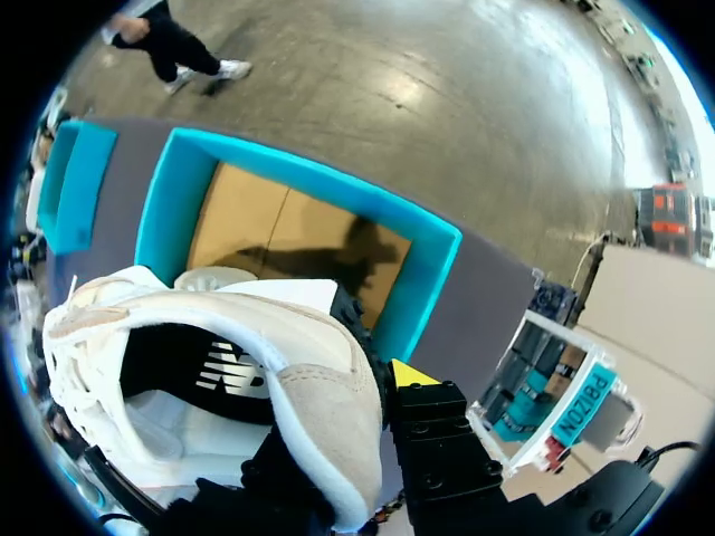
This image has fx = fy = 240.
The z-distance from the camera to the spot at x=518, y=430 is 37 in.
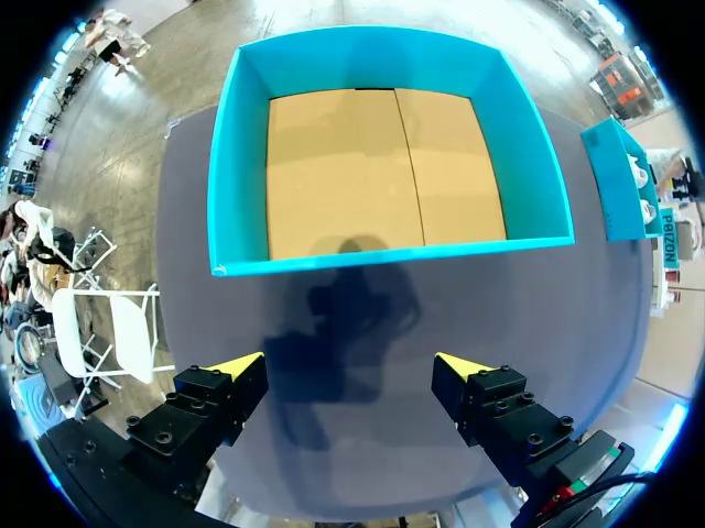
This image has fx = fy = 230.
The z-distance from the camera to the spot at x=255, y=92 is 9 in.
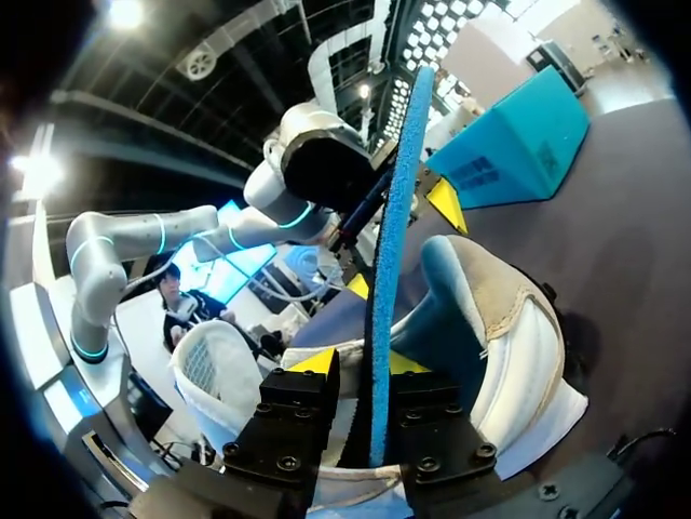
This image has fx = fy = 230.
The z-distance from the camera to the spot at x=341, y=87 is 200 in.
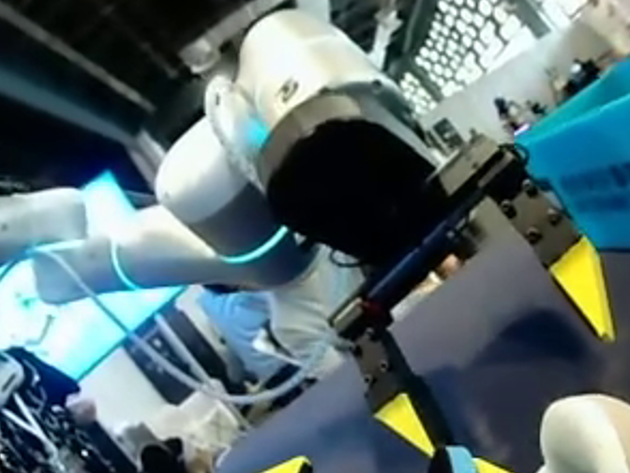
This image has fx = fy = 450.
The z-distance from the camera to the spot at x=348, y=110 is 8 in.
